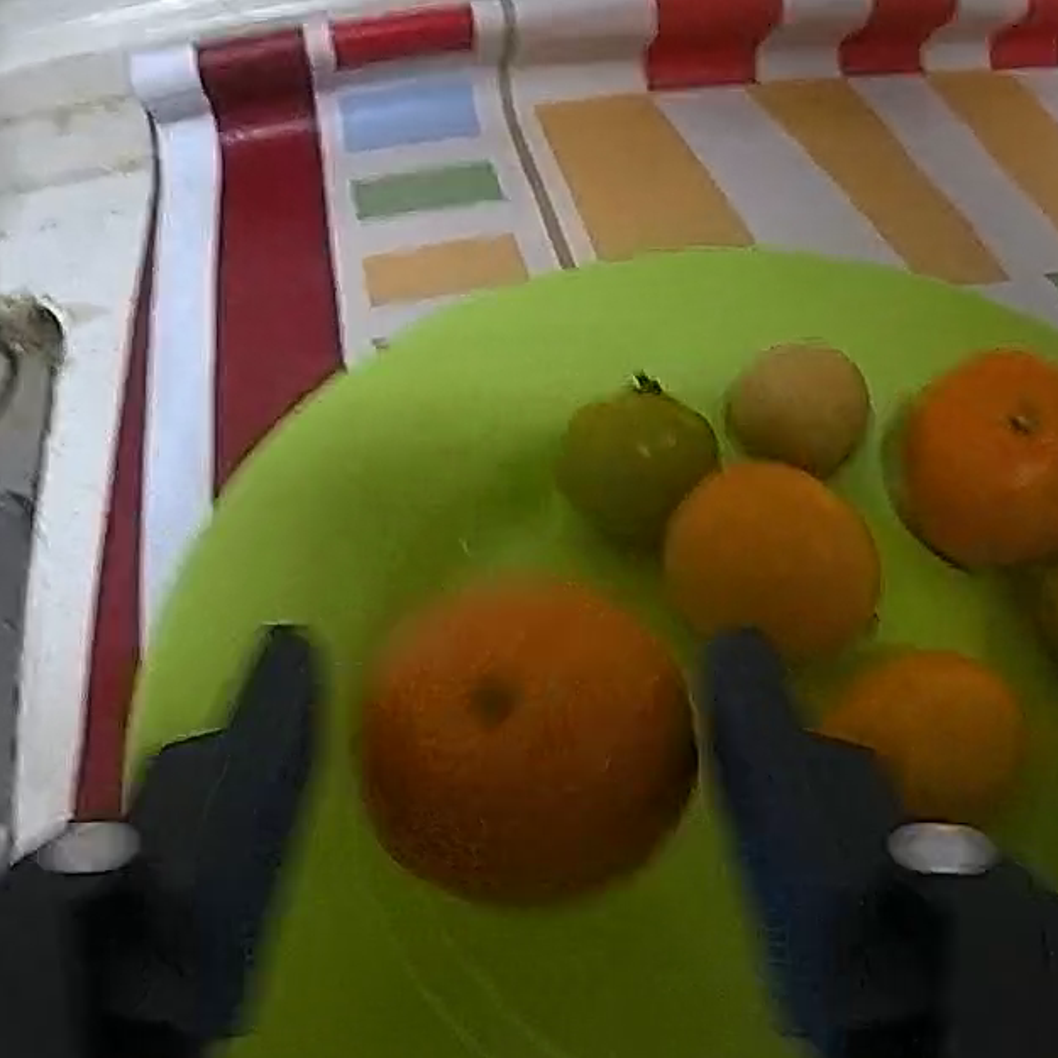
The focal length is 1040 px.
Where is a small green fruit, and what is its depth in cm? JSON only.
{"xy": [642, 449], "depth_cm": 18.2}
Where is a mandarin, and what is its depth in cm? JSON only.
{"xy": [529, 723], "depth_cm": 10.0}
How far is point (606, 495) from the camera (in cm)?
18.3
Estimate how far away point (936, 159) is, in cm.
29.6
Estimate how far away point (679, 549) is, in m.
0.17
